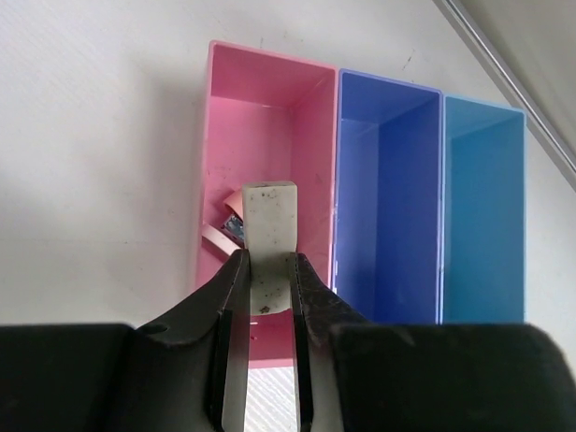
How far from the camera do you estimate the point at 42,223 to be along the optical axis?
221 millimetres

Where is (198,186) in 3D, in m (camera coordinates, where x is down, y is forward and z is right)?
(-0.017, 0.206, -0.050)

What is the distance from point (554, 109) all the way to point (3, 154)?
495 mm

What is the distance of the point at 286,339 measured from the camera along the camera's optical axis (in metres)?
0.216

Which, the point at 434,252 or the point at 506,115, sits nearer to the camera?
the point at 434,252

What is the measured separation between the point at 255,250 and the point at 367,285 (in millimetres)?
167

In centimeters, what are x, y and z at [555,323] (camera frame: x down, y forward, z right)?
(10.6, 35.9, 26.6)

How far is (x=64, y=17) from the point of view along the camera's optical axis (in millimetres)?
234

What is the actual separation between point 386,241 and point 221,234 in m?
0.126

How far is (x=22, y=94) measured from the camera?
223mm

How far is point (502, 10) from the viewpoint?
1.161 ft

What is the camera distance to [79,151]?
23.1 centimetres

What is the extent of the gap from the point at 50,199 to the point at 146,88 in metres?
0.095

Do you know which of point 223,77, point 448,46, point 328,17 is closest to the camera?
point 223,77

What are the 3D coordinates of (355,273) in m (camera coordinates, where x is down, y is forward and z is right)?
(0.045, 0.284, 0.052)

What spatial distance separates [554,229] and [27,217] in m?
0.456

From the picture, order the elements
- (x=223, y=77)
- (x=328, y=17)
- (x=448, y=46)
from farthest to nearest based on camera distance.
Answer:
(x=448, y=46)
(x=328, y=17)
(x=223, y=77)

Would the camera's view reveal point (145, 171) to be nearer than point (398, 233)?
Yes

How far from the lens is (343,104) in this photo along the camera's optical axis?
0.260 m

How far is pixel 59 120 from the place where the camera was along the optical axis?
0.749 ft

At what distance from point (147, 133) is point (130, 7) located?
0.088m

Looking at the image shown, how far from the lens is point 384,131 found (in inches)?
11.38
